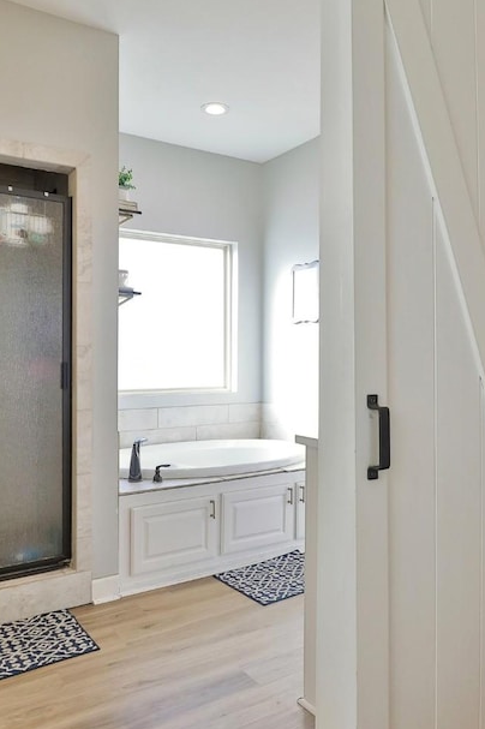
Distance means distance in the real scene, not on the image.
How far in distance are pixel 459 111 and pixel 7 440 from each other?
2.36m

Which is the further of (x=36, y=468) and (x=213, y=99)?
(x=213, y=99)

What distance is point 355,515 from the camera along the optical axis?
4.06 ft

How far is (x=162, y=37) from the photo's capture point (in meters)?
3.16

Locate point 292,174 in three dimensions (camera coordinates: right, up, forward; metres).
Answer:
(0.38, 1.45, 4.80)

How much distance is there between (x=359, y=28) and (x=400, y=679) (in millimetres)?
1371

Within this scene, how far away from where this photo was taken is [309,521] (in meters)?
2.03

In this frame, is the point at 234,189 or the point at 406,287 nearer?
the point at 406,287

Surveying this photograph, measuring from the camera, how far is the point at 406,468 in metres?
1.33

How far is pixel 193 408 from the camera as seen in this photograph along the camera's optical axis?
4.71 m

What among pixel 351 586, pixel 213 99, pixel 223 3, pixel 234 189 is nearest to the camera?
pixel 351 586

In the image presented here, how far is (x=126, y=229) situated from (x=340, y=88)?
336 centimetres

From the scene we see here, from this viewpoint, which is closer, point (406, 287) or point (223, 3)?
point (406, 287)

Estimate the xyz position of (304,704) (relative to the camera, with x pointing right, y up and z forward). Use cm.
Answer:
(22, -122, 213)

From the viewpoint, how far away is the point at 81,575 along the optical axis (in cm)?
302

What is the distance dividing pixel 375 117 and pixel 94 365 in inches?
84.5

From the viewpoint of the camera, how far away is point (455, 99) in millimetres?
1473

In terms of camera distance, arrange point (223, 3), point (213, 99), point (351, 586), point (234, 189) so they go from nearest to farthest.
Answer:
point (351, 586) → point (223, 3) → point (213, 99) → point (234, 189)

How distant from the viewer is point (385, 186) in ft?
4.34

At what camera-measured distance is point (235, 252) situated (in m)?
5.02

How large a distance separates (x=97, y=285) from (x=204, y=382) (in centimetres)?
190

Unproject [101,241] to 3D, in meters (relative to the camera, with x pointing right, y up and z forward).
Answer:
(-0.72, 0.62, 3.16)

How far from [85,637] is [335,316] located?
211 cm
